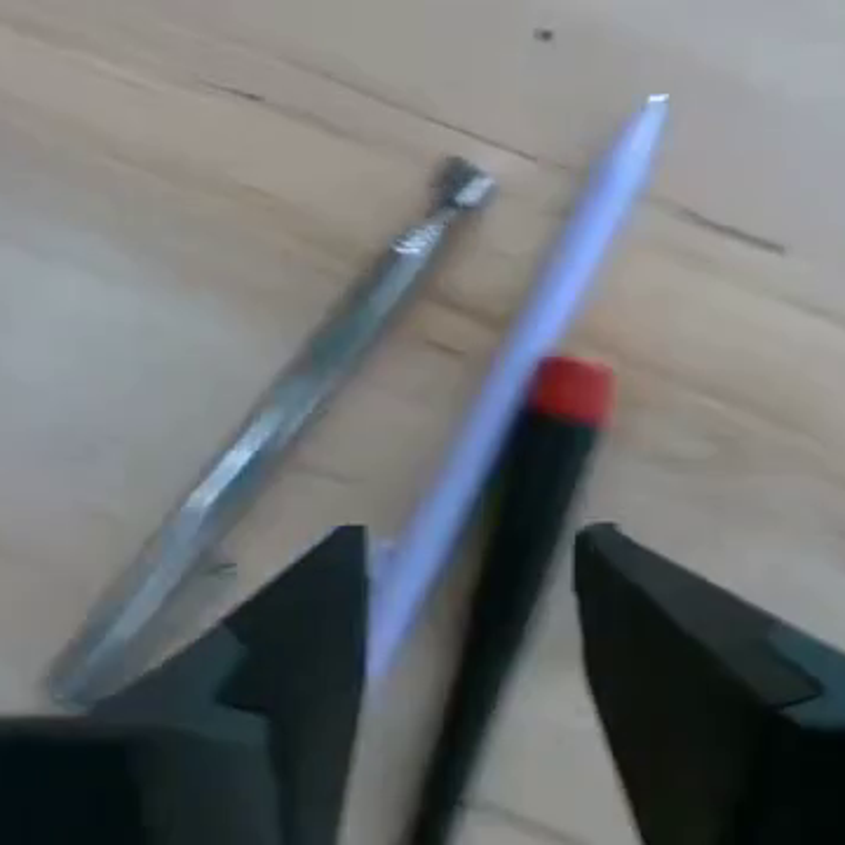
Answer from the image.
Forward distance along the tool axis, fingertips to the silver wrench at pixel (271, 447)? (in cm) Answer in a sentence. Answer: Measured along the approach axis, the fingertips are short of the silver wrench at pixel (271, 447) by 4.2 cm.
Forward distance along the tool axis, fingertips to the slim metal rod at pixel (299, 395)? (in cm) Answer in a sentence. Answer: Measured along the approach axis, the fingertips are short of the slim metal rod at pixel (299, 395) by 4.5 cm.
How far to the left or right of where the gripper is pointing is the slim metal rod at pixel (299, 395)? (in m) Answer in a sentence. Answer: The lateral shift required before the jaws line up with the slim metal rod at pixel (299, 395) is 0.030 m left.
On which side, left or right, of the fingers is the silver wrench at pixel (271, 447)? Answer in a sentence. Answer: In this image, the silver wrench at pixel (271, 447) sits on the gripper's left.
